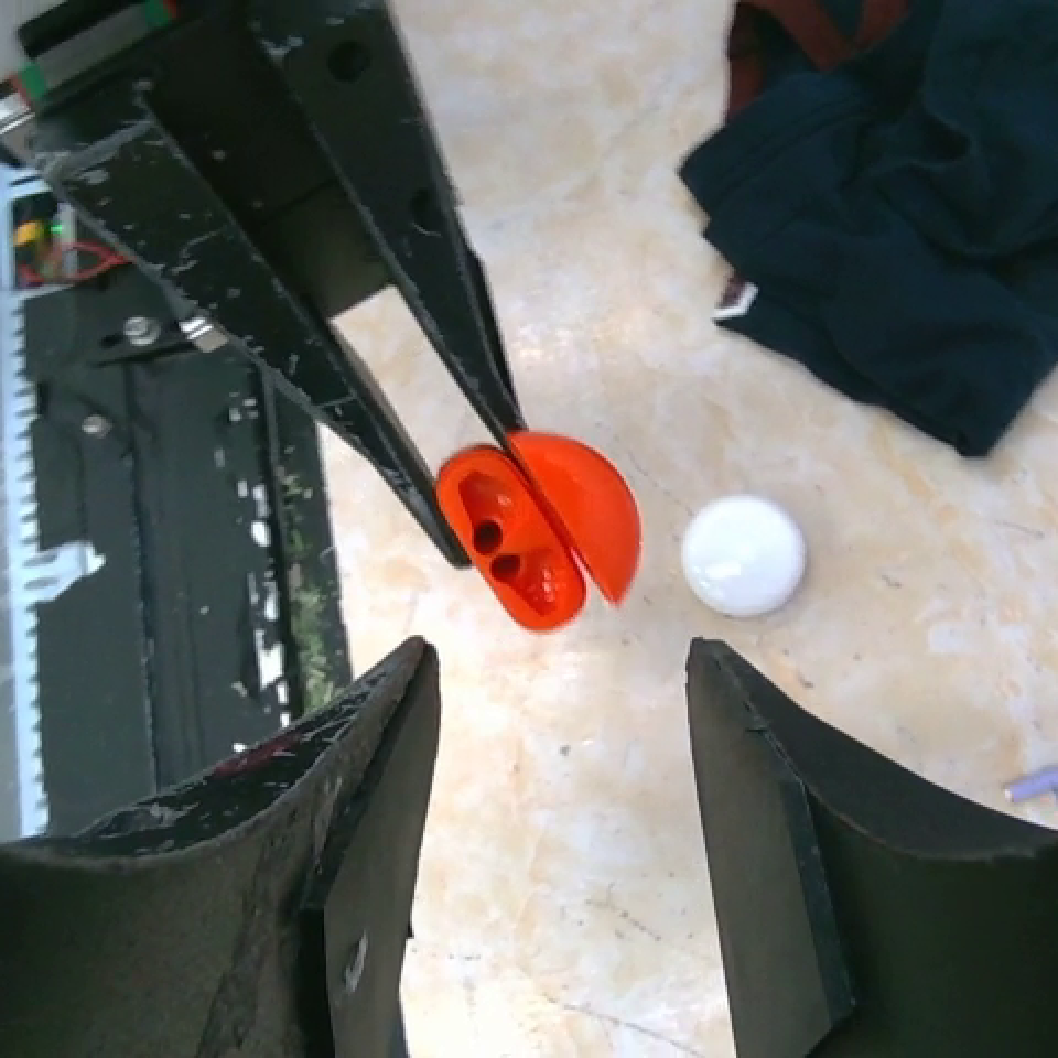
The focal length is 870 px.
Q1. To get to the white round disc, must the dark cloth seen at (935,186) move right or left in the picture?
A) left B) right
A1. A)

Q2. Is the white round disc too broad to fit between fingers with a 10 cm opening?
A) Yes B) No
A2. B)

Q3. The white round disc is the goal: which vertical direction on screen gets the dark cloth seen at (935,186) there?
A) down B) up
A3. A)

